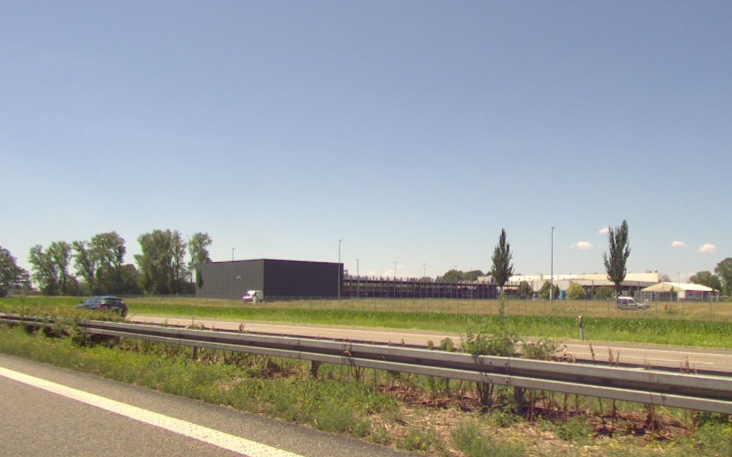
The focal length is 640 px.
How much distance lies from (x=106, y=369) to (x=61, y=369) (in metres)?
1.03

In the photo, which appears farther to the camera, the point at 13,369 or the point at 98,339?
the point at 98,339

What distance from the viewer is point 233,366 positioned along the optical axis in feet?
37.1

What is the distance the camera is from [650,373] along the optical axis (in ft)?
18.2

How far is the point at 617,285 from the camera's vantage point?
207 feet

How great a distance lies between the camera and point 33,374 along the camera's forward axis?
11.8 meters

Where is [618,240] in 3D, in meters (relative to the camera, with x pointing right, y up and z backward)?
(26.18, -1.17, -63.78)

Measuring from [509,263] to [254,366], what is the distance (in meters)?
65.5

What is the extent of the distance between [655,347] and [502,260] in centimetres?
5308

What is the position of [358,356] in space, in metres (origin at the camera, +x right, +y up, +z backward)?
(-0.08, -1.71, -8.74)

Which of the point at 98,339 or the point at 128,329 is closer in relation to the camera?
the point at 128,329

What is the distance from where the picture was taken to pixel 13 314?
21.8 meters

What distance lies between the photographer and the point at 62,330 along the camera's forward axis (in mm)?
17202

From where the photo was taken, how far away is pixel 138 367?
11500mm

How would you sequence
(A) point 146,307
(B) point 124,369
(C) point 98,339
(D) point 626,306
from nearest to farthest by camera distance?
1. (B) point 124,369
2. (C) point 98,339
3. (A) point 146,307
4. (D) point 626,306

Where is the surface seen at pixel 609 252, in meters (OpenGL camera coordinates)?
(25.11, -2.41, -63.47)

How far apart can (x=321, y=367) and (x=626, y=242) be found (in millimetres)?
59107

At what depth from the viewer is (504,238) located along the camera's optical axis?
2955 inches

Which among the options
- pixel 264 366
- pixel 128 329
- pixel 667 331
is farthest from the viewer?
pixel 667 331

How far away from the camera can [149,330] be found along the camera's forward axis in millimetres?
13883

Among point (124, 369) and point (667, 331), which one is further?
point (667, 331)

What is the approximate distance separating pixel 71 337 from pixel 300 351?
9.89m

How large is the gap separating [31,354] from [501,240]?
64059 millimetres
